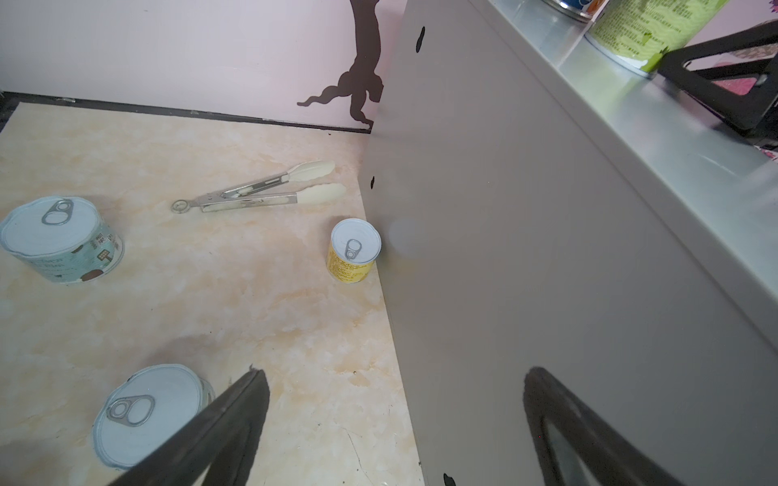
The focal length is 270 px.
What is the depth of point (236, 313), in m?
0.352
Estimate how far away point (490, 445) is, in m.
0.217
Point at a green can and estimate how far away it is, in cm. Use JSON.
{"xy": [638, 29], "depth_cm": 22.2}
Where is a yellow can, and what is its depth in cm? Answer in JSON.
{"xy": [355, 240], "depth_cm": 39.9}
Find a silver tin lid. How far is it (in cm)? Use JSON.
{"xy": [158, 400], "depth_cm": 24.1}
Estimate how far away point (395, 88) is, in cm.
37.5
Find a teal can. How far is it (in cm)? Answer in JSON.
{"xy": [77, 241], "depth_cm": 28.7}
